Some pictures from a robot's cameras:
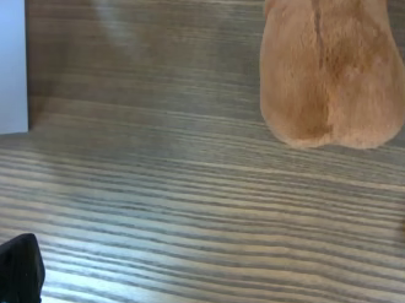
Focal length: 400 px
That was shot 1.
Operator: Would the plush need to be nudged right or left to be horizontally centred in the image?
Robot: left
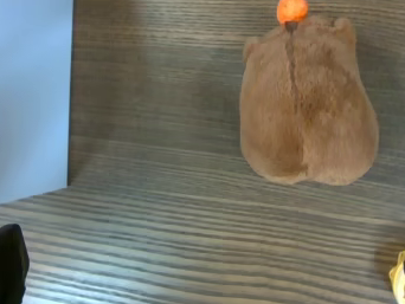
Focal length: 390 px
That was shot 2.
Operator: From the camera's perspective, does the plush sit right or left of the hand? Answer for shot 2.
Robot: right
